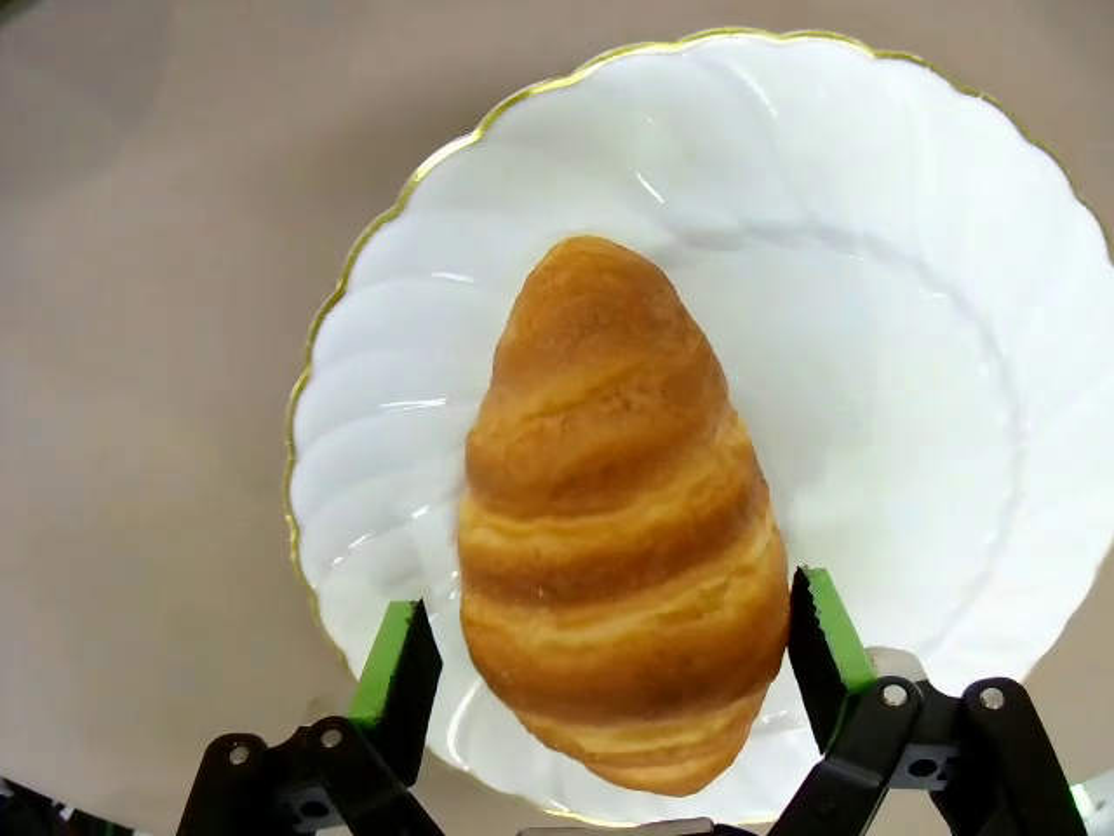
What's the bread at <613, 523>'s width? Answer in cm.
6.2 centimetres

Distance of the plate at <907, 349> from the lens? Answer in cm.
12.5 centimetres

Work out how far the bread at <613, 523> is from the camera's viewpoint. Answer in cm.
10.6 centimetres

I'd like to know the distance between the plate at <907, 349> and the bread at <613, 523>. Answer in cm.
7.9 centimetres

